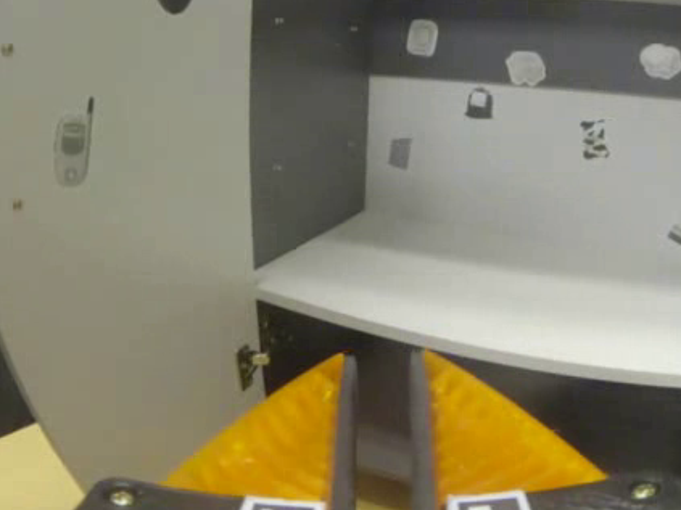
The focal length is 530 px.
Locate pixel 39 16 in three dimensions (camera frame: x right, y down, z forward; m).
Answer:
(-0.161, -0.128, 0.207)

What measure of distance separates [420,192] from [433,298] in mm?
257

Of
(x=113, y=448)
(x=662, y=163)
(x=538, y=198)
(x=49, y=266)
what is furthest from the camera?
(x=538, y=198)

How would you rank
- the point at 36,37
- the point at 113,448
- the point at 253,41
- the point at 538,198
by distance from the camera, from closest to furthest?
the point at 36,37
the point at 113,448
the point at 253,41
the point at 538,198

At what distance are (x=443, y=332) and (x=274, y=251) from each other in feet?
0.689

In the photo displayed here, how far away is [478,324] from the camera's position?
1.385 feet

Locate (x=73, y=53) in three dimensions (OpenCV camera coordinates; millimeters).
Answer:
(-151, -116, 236)

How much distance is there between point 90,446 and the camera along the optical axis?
0.321 meters

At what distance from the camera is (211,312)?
1.388 ft

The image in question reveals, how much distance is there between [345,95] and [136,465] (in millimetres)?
505

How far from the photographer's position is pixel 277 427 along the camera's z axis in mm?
108

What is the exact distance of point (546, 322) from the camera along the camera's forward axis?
417 mm

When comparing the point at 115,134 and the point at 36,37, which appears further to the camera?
the point at 115,134

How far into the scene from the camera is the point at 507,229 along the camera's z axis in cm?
64.1

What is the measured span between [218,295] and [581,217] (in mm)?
437

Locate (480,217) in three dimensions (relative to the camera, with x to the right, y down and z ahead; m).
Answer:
(0.182, -0.051, 0.653)

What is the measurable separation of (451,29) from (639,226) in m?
0.365

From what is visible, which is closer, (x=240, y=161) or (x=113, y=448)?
(x=113, y=448)

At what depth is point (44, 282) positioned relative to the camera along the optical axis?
0.865 feet

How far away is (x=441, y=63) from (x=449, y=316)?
0.369m

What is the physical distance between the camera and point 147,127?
30.7cm

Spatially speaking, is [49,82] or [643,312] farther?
[643,312]

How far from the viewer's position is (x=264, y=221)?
503 millimetres
